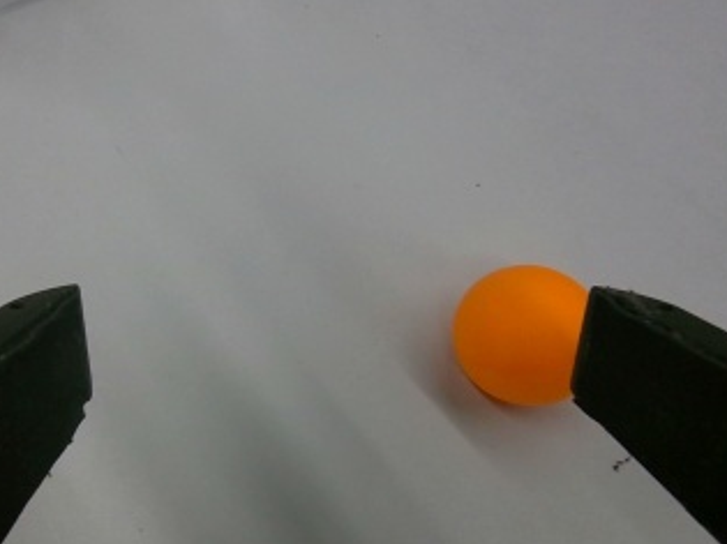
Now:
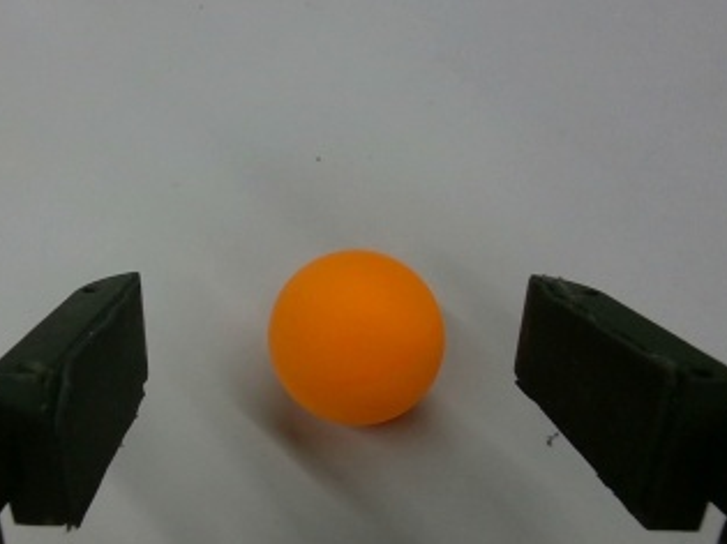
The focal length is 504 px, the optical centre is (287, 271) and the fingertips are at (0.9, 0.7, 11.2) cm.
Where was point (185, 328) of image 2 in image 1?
[364, 309]
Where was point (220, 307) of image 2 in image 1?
[394, 296]
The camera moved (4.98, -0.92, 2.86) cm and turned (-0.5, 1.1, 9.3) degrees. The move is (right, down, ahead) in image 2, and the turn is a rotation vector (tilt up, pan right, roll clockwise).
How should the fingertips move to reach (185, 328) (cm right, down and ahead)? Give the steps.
In image 1: (364, 309)
Lens distortion: small
With the camera's turn undone = (364, 309) rotated by (0.5, -1.1, -9.3) degrees = (359, 292)
Shift in x = 359 - 185 = 174 px
Pixels from centre = 359 - 287 = 72 px
Depth = (focal length * move right - pixels from centre * move ahead) / shift = (504 * 4.98 - 72 * 2.86) / 174 = (2509.92 - 205.92) / 174 = 2304 / 174 = 13.2 cm
Right of the camera = (x - centre x) * depth / focal length = (185 - 287) * 13.2 / 504 = -2.7 cm
Down from the camera = (y - centre y) * depth / focal length = (328 - 271) * 13.2 / 504 = 1.5 cm
From the fingertips = (right, down, depth) - fingertips = (-2.7, 1.5, 13.2) - (0.9, 0.7, 11.2) = (-3.6, 0.8, 2.0) cm
If I closed now, would that point be between the fingertips? no
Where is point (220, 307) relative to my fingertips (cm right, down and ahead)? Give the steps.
In image 1: (394, 296)
Lens distortion: small
With the camera's turn undone = (394, 296) rotated by (0.5, -1.1, -9.3) degrees = (386, 275)
Shift in x = 386 - 220 = 166 px
Pixels from centre = 386 - 287 = 99 px
Depth = (focal length * move right - pixels from centre * move ahead) / shift = (504 * 4.98 - 99 * 2.86) / 166 = (2509.92 - 283.14) / 166 = 2226.78 / 166 = 13.4 cm
Right of the camera = (x - centre x) * depth / focal length = (220 - 287) * 13.4 / 504 = -1.8 cm
Down from the camera = (y - centre y) * depth / focal length = (307 - 271) * 13.4 / 504 = 1.0 cm
From the fingertips = (right, down, depth) - fingertips = (-1.8, 1.0, 13.4) - (0.9, 0.7, 11.2) = (-2.7, 0.3, 2.2) cm
If I closed now, would that point be between the fingertips? no
